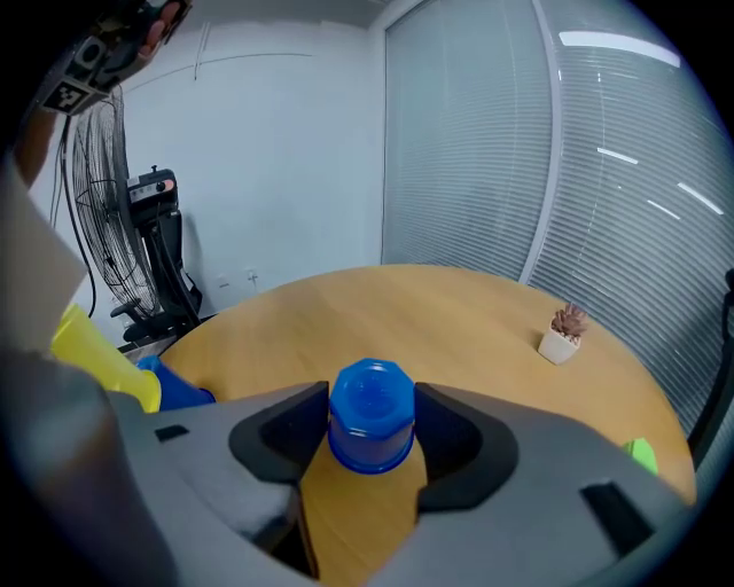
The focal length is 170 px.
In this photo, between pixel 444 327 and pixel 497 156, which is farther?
pixel 497 156

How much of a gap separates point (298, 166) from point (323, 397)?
1455mm

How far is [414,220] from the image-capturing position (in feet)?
3.481

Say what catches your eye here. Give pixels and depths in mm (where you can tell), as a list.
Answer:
- blue cup (373, 416): 91 mm
- small potted plant (563, 334)
- yellow cup (104, 354)

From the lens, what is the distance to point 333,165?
1.109 meters

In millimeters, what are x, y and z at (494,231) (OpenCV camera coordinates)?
(555, -290, 639)

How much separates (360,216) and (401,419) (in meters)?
1.515

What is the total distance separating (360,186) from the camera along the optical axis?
126.0 cm

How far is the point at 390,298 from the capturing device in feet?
0.995

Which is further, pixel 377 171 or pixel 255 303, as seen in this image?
pixel 377 171

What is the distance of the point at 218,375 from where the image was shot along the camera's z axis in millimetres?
158

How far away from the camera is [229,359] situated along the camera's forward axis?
0.180 metres

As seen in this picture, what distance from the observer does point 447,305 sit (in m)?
0.287

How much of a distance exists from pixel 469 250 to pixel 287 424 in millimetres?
948

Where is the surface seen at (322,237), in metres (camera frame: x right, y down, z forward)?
(-0.391, -0.495, 1.390)

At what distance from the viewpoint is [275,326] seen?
0.238 m

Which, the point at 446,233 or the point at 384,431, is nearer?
the point at 384,431

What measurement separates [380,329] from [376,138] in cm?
148.3
